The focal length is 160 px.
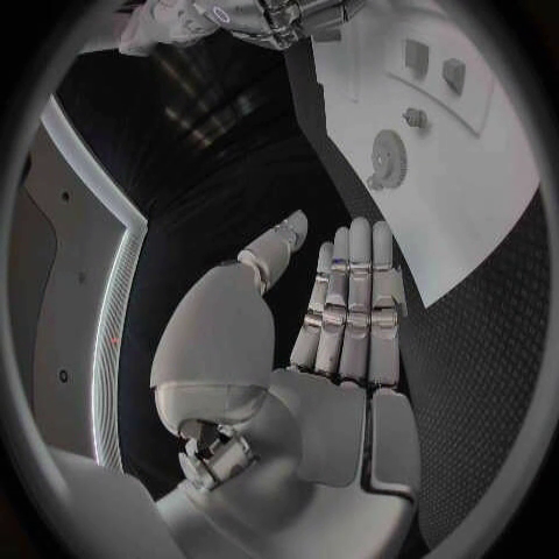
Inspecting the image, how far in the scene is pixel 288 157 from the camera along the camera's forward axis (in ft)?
4.666

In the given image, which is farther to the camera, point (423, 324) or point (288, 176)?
point (288, 176)

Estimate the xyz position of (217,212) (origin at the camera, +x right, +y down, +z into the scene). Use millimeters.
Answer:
(-613, -501, 1359)

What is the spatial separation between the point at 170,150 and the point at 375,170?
5.668 feet

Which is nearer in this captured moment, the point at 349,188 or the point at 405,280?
the point at 405,280

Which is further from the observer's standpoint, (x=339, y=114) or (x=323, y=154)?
(x=323, y=154)

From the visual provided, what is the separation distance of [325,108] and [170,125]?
1432 mm

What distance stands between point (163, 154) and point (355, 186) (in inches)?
67.09

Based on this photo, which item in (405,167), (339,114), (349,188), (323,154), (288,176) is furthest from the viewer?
(288,176)

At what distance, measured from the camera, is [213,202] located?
4.651ft

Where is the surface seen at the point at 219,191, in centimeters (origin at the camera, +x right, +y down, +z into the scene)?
(-64.4, -71.7, 144.7)

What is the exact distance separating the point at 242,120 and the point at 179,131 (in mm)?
582

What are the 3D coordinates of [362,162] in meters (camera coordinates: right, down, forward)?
(0.141, -0.165, 0.229)

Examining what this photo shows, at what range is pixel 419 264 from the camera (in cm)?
15.7

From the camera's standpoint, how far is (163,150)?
104.8 centimetres

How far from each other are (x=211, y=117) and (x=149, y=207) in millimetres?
1128

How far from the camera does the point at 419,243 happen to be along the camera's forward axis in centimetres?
14.8

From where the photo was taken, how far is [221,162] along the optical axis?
4.841 ft

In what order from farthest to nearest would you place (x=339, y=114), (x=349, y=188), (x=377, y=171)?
1. (x=349, y=188)
2. (x=339, y=114)
3. (x=377, y=171)

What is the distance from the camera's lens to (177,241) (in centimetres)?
134.7

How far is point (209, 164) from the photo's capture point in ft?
4.690

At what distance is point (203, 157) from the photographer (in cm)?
133.0

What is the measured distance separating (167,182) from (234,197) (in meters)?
0.831
